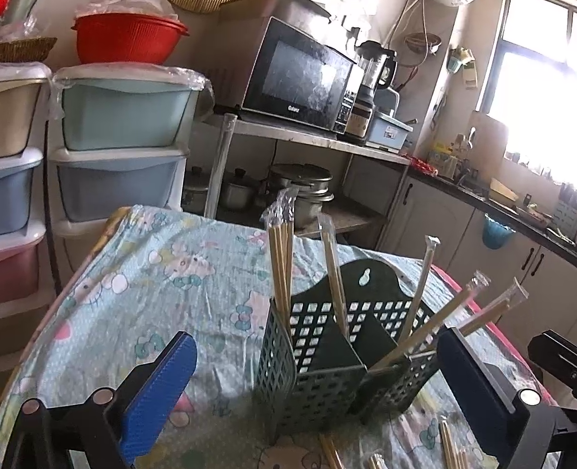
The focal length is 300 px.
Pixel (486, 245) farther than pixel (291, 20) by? ~60.7 cm
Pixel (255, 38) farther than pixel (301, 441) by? ~38.2 cm
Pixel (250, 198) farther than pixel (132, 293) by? ~74.0 cm
